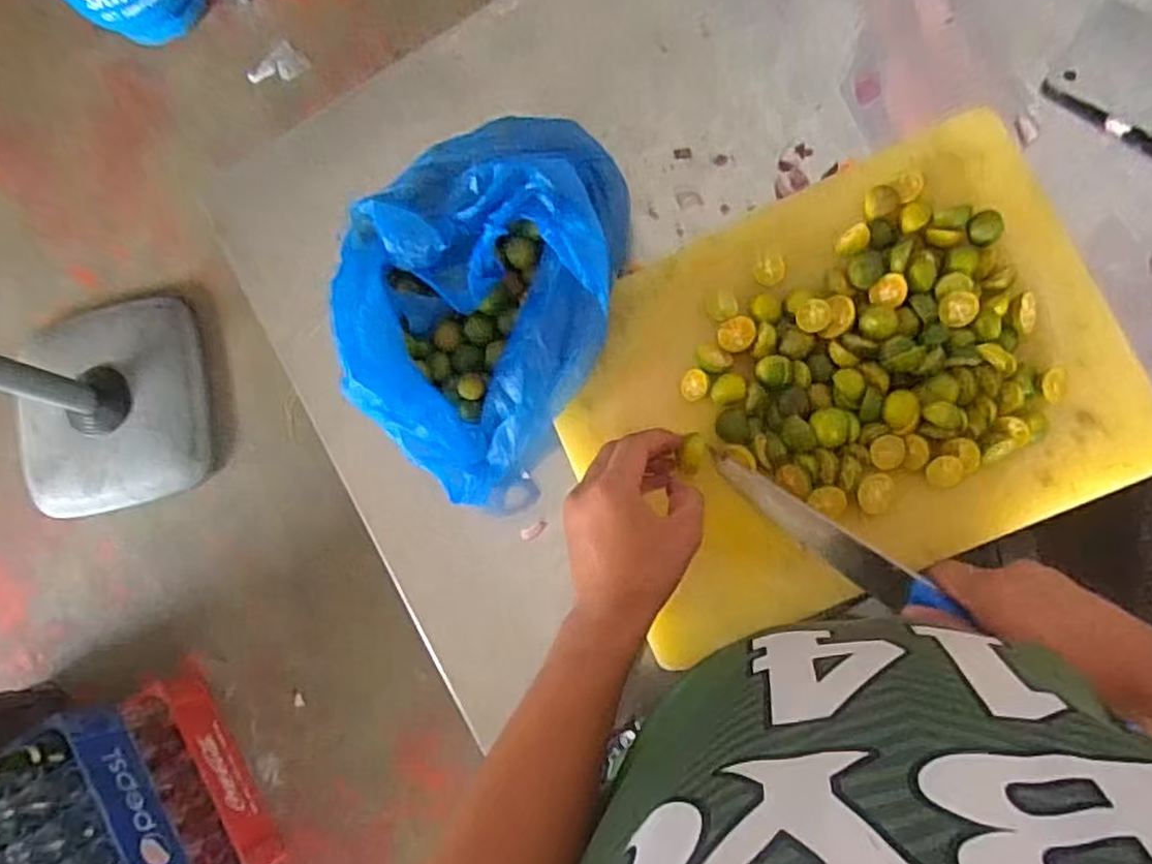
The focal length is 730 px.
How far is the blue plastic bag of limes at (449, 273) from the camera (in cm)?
56.5
